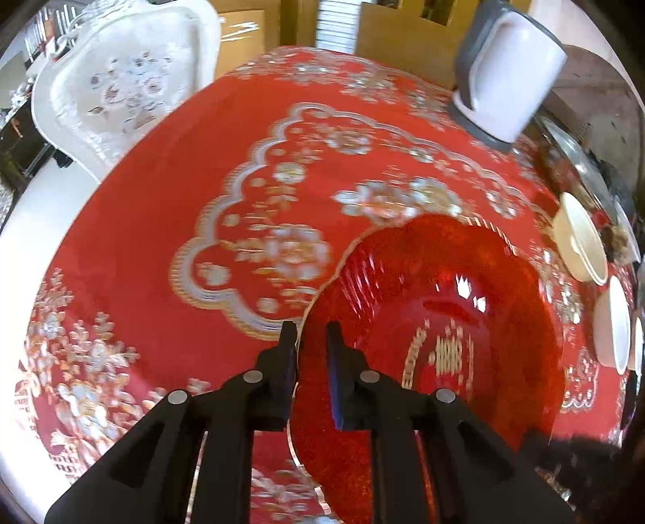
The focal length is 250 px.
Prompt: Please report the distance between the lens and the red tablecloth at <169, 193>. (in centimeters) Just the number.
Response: 19.9

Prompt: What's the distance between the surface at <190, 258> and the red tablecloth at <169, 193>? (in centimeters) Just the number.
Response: 7.9

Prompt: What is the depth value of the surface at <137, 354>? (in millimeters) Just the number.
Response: 140

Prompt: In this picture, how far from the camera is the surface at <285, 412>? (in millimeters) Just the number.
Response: 68

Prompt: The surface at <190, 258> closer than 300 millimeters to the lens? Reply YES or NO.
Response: YES

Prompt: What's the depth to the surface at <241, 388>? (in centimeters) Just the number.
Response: 7.1

